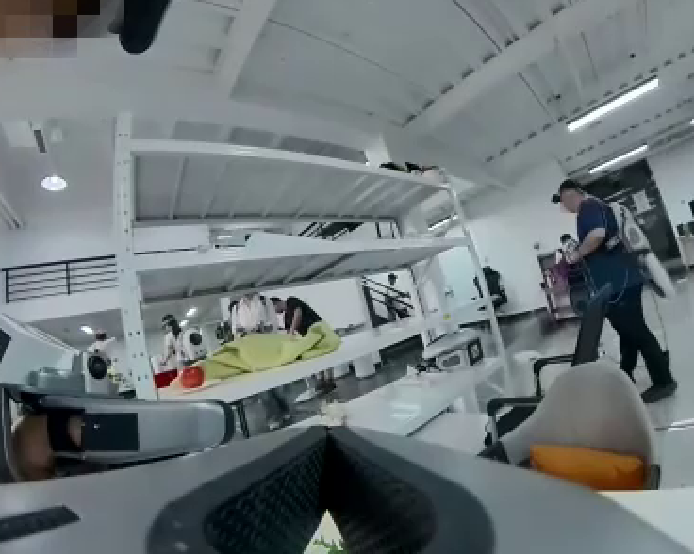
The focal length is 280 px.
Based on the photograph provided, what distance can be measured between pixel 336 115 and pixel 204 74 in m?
1.096

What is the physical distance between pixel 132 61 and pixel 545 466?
111.05 inches

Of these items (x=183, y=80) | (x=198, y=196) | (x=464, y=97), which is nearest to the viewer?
(x=198, y=196)

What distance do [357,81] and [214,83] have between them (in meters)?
1.135

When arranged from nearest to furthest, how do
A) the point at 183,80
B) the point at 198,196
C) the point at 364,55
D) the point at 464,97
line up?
the point at 198,196
the point at 183,80
the point at 364,55
the point at 464,97

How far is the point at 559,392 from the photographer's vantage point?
76.8 cm

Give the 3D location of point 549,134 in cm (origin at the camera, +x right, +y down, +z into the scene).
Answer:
(299.2, -209.4, 351.6)

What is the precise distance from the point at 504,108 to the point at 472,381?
10.127ft

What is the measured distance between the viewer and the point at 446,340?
1.859 meters

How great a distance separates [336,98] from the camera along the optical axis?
88.56 inches

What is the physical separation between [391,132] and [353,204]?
1.316 meters

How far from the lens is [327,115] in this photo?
218.1 cm

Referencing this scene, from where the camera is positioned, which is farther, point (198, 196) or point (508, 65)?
point (508, 65)

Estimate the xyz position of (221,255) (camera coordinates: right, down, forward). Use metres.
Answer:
(-0.403, -0.073, 0.864)

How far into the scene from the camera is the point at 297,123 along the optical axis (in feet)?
6.795

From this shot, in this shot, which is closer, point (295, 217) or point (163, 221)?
point (163, 221)

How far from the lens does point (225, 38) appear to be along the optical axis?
1400 millimetres

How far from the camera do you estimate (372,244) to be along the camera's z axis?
1.315 metres

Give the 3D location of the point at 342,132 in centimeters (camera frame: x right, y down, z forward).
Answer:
(-2.9, -125.0, 232.7)

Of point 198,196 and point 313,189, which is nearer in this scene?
point 198,196

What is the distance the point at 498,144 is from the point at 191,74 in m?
3.895

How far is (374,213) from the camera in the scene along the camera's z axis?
2.194m

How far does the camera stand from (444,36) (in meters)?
1.786
